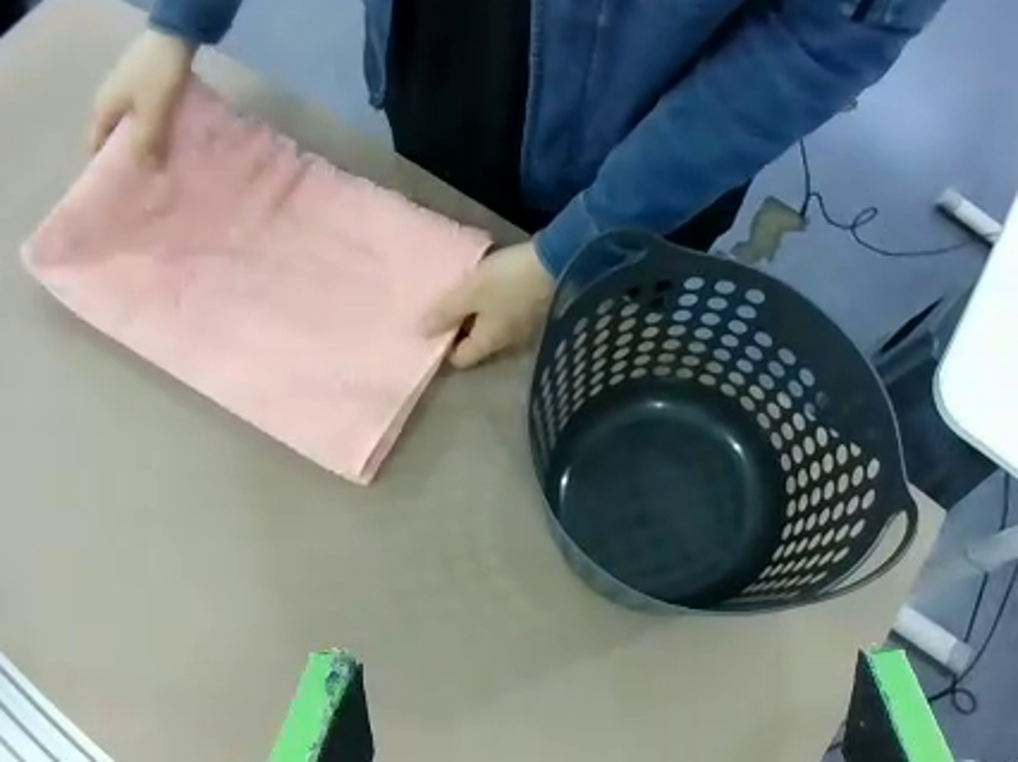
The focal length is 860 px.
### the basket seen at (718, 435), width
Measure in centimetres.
around 25.9 cm

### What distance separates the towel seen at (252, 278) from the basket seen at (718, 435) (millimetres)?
around 440 mm

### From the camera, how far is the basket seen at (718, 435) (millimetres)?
around 747 mm

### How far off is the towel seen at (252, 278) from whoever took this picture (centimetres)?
around 73.3 cm

